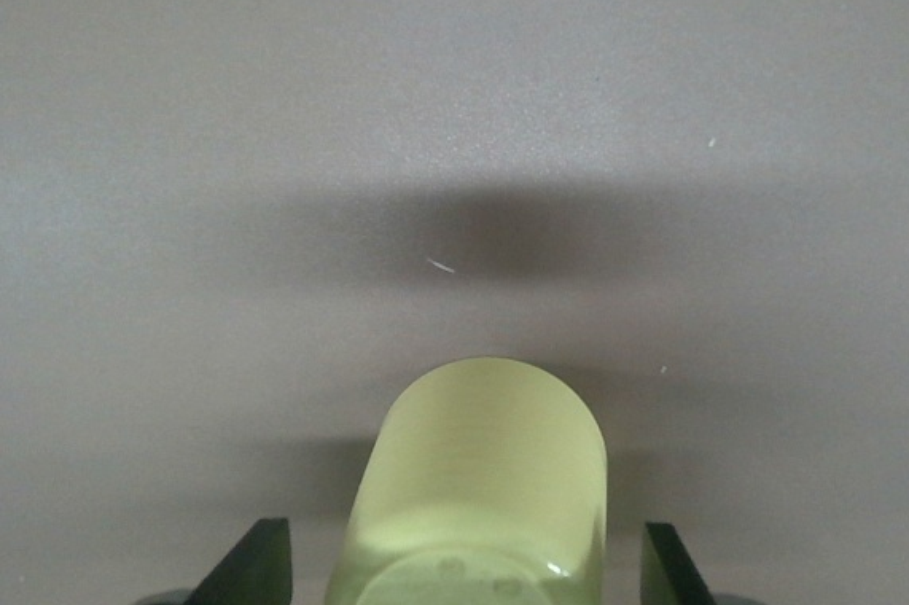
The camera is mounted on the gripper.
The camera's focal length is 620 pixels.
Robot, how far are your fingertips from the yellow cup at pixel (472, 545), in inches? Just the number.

2.1

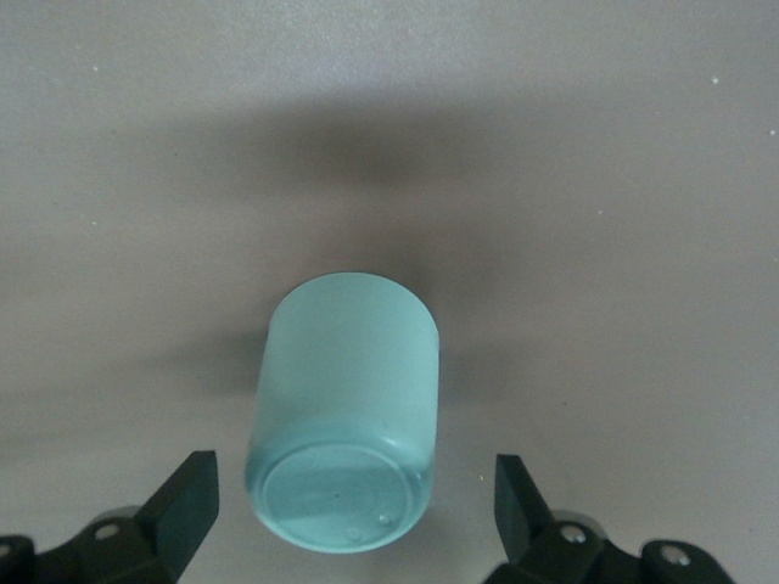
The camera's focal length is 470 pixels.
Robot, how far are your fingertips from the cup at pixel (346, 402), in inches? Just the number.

1.7

